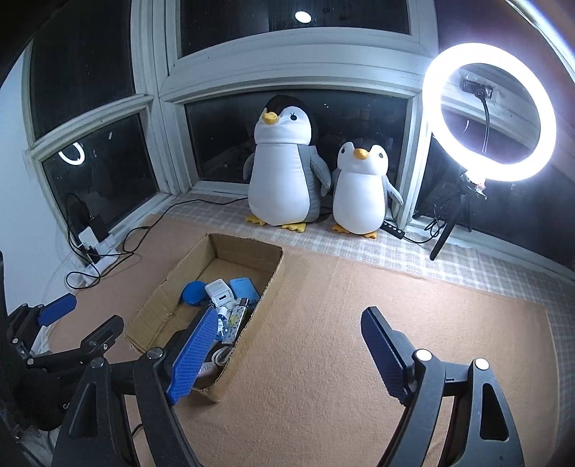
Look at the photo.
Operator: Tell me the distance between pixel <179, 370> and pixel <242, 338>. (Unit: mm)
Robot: around 211 mm
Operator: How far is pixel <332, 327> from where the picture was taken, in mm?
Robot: around 328 mm
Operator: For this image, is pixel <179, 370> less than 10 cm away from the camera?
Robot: yes
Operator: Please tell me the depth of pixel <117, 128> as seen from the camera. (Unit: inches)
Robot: around 17.4 in
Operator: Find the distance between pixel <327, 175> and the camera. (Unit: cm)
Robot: around 45.3 cm
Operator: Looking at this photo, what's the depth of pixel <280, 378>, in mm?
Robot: around 271 mm
